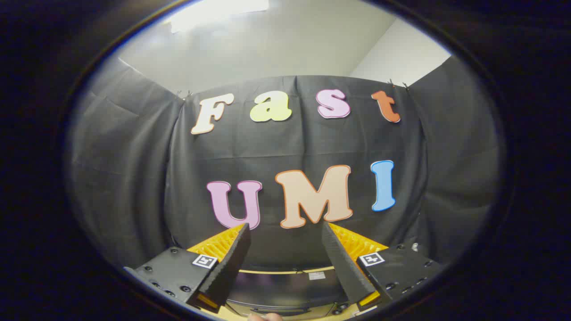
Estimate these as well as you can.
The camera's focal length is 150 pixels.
* **nearer the camera, point 303,58 or point 289,162:** Point 289,162.
* **estimated depth of point 295,207:** 61.1 cm.
* **distance from camera to point 366,222:** 62.1 cm.
